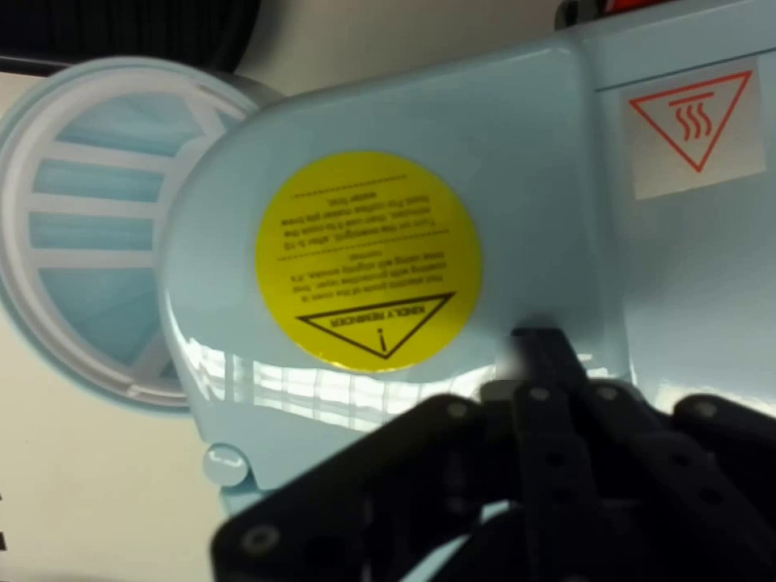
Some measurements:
**Which side of the yellow warning sticker at (367, 255), left or right in the camera view, faces away from the lid at (104, 136)?**
right

**Which direction, left or right from the camera's perspective, does the lid at (104, 136) travel if someone pushes it directly toward the yellow warning sticker at (367, 255)?**
right

